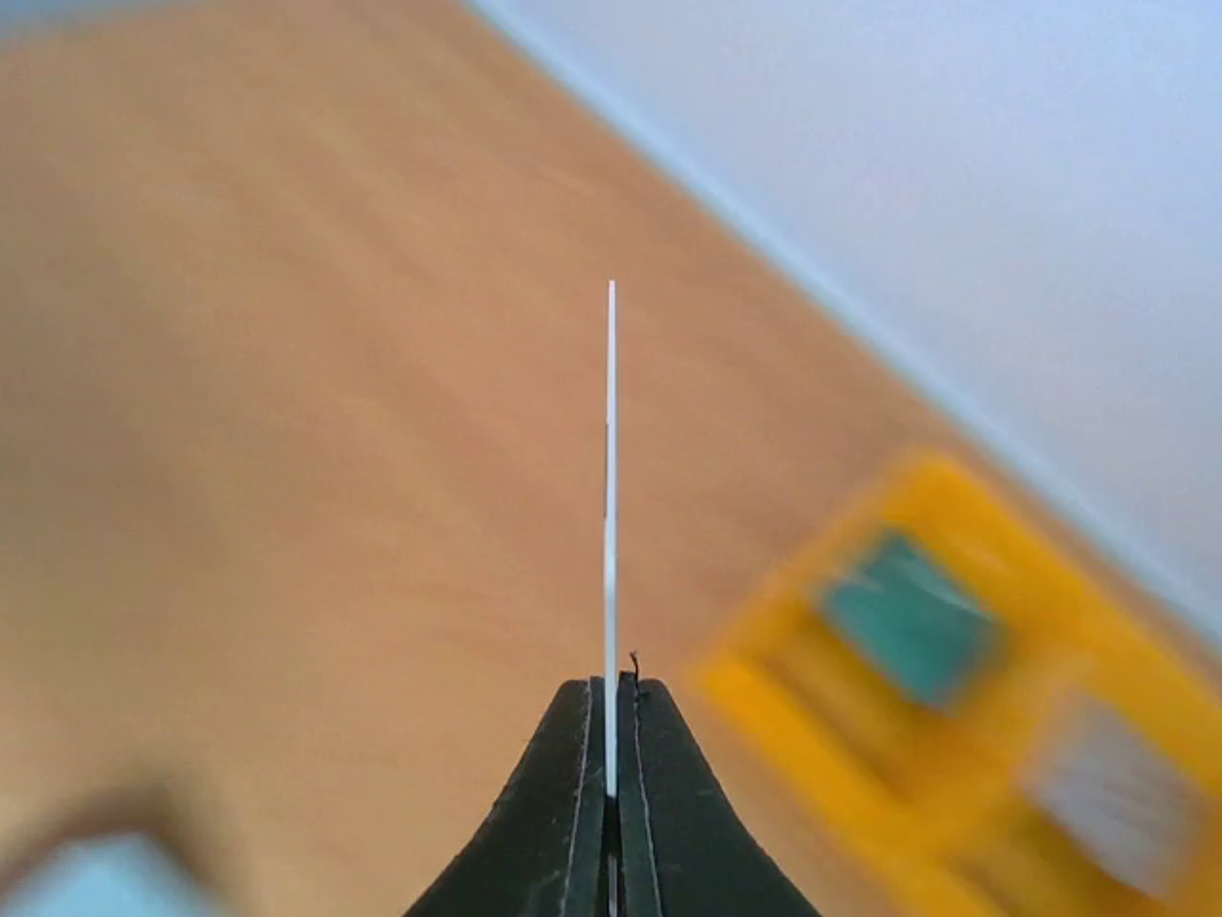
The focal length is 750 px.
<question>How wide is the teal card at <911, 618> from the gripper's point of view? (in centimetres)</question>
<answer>Roughly 9 cm</answer>
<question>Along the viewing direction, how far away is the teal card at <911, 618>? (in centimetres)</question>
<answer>Roughly 41 cm</answer>
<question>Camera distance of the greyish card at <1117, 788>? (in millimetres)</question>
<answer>Roughly 382 mm</answer>
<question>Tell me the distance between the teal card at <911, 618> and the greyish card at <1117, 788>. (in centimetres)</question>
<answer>Roughly 13 cm</answer>
